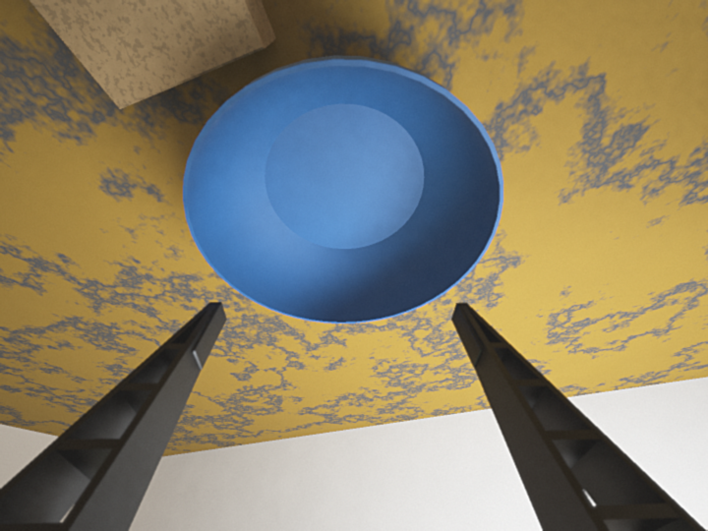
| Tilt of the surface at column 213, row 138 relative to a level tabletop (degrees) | 78 |
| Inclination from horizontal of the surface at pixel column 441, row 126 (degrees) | 56 |
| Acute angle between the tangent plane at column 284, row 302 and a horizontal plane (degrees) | 85 |
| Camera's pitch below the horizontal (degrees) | 44 |
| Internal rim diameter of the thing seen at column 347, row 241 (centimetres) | 15.5 |
